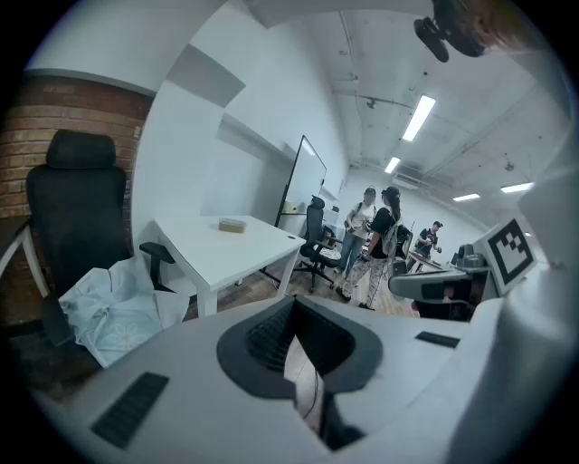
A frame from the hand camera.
What depth does the camera see the whiteboard at (306, 180) at? Answer in a sentence.
In camera coordinates, the whiteboard at (306, 180) has a depth of 1.72 m.
How far off is the whiteboard at (306, 180) from point (209, 165)? Answer in a sentence.
Taking depth into account, point (209, 165) and the whiteboard at (306, 180) are 1.17 m apart.
Range to point (317, 161)? Answer in a sentence.
Seen from the camera, point (317, 161) lies at a depth of 1.81 m.
Which is closest to the camera between point (207, 233) and point (258, 124)? Answer in a sentence.
Measured from the camera, the closer of point (207, 233) and point (258, 124) is point (207, 233).
Depth to point (235, 284), please. Answer in a sentence.
The distance from the camera to point (235, 284) is 1.34 m.
